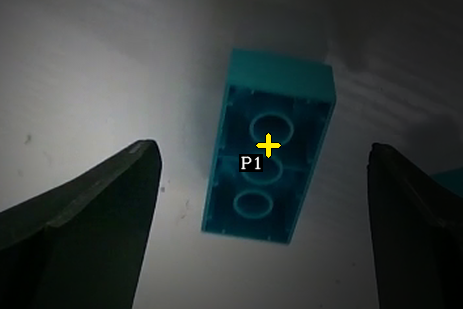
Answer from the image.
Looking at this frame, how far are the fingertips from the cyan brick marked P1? The fingertips are 0.006 metres from the cyan brick marked P1.
